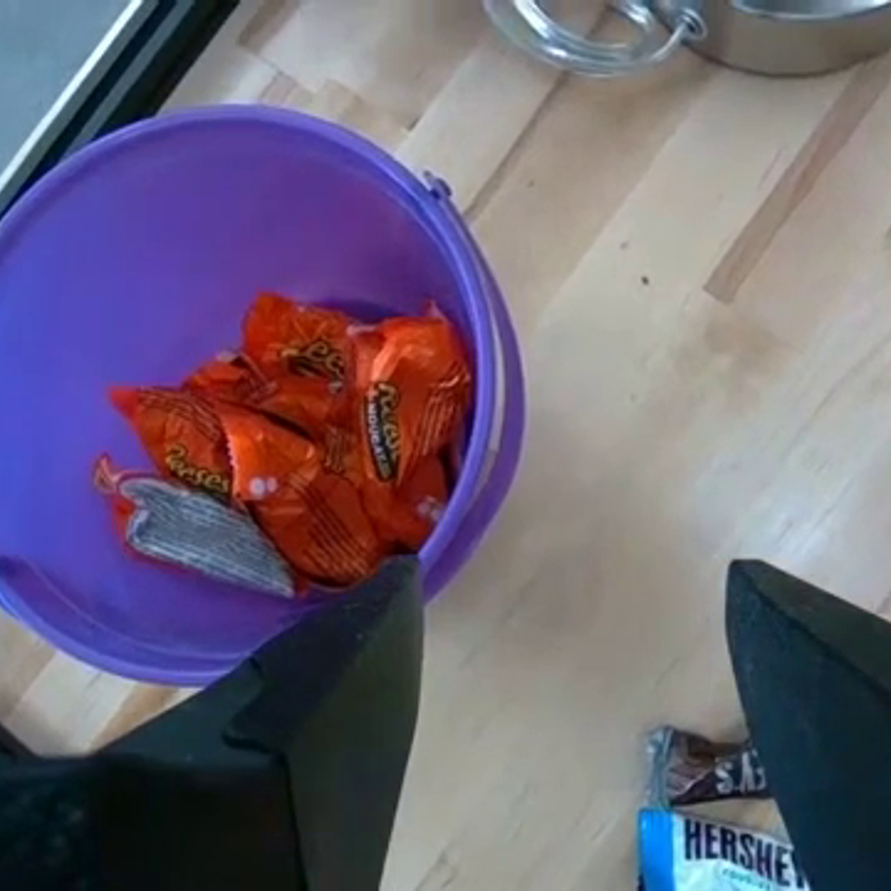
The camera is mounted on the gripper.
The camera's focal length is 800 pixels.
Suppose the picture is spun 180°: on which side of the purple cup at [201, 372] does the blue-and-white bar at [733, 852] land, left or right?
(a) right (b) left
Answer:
(b) left
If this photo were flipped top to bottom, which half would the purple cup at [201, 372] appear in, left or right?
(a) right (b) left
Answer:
(b) left
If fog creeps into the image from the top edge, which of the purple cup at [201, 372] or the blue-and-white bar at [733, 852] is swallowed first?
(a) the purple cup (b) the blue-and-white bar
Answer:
(a) the purple cup
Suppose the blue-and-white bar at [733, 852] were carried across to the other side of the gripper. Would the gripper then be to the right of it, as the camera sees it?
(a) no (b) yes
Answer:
(b) yes
